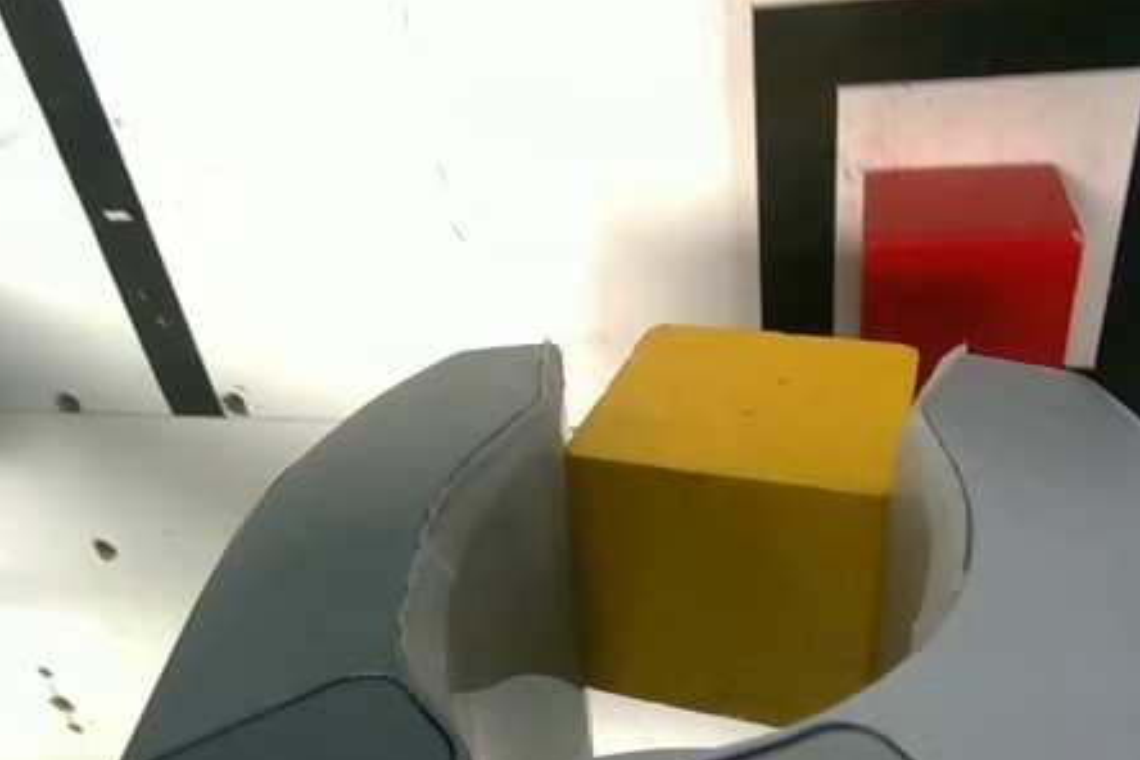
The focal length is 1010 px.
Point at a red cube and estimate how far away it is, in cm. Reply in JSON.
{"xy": [969, 247], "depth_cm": 19.0}
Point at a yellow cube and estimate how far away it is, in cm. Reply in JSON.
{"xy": [763, 586], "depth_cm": 11.2}
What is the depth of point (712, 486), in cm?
10.8
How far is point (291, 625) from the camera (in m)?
0.081
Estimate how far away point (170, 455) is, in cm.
33.6
